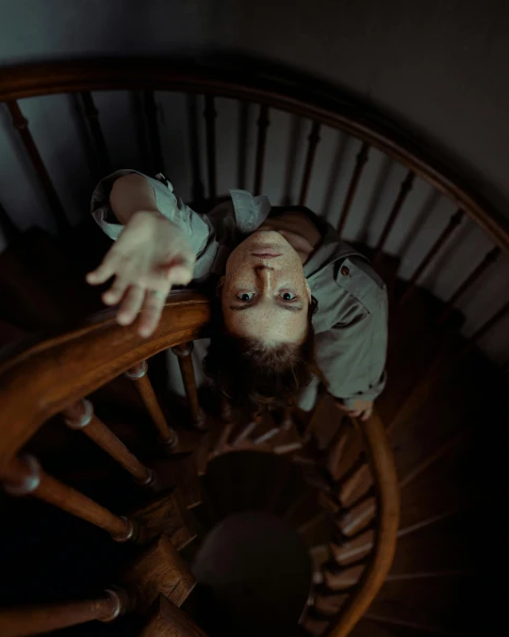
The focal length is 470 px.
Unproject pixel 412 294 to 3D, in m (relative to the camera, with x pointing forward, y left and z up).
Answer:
(2.10, -0.71, 0.11)

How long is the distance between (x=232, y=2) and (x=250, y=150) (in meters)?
0.53

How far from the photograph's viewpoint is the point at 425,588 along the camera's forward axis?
1.81 m

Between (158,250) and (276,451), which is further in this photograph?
(276,451)

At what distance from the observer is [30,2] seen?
50.0 inches

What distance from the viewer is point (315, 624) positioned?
6.51ft

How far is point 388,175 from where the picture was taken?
6.05ft

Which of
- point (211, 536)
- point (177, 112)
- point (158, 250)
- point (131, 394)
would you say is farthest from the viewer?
point (211, 536)

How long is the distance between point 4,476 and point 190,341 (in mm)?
546

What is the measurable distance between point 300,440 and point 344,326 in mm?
690

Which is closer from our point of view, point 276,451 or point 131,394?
point 131,394

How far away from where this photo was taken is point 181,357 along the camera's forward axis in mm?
1150

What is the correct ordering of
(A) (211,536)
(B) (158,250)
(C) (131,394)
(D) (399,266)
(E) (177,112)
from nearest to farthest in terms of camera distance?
(B) (158,250) < (C) (131,394) < (E) (177,112) < (D) (399,266) < (A) (211,536)

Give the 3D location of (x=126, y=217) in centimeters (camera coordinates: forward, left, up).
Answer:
(92, 25, 19)

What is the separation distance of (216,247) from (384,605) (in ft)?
5.37

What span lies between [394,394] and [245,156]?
3.68 ft

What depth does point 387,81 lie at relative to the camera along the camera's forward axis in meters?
1.56

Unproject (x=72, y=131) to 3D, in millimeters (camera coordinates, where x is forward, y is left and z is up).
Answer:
(1619, 613, 630)

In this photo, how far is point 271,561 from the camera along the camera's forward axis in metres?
2.43

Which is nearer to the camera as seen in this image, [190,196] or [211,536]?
[190,196]

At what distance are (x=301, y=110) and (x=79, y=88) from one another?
2.23 feet

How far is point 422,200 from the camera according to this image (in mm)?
1854

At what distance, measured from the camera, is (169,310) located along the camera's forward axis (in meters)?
0.85
